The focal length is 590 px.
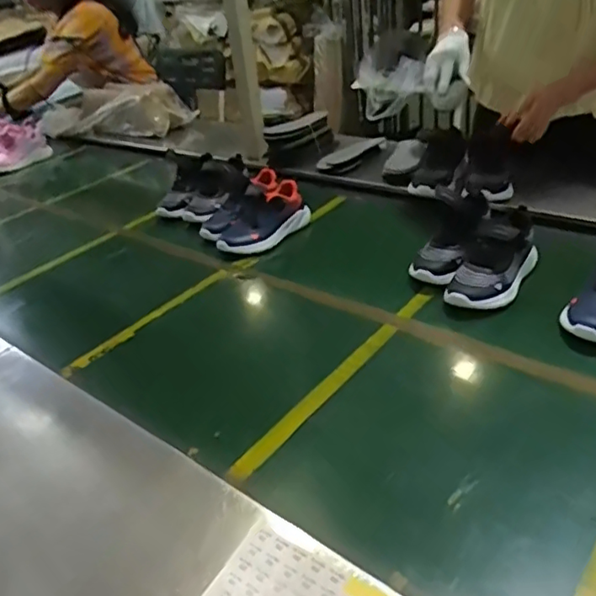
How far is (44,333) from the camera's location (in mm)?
1144

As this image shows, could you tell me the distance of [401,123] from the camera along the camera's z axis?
8.261ft

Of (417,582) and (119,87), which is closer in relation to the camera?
(417,582)

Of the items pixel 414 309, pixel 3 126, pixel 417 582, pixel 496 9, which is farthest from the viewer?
pixel 3 126

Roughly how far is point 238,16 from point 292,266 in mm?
485

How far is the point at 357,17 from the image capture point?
215.2cm

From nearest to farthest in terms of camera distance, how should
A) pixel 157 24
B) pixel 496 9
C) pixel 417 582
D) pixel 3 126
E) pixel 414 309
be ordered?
1. pixel 417 582
2. pixel 414 309
3. pixel 496 9
4. pixel 3 126
5. pixel 157 24

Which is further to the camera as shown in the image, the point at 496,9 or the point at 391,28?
the point at 391,28

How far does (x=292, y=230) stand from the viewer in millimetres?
1095

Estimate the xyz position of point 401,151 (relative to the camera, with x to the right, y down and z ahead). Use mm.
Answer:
(212, -299, 1202)

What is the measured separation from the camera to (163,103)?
1537 mm

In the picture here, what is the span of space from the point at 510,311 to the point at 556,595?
0.450 metres

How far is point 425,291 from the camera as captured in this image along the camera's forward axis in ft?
2.896

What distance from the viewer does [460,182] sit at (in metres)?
1.078

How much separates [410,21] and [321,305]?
1.834 meters

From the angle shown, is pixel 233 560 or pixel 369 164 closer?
pixel 233 560

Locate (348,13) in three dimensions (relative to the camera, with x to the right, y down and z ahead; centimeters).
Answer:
(17.9, -101.6, 211.4)

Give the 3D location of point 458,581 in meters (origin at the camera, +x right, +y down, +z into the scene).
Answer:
(0.142, 0.250, 0.522)

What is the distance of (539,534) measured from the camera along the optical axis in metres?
0.559

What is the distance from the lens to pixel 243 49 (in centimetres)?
118.4

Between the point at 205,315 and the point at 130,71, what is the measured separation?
86.8 centimetres

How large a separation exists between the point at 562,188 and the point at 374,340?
555 millimetres

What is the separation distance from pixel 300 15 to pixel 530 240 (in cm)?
202.1
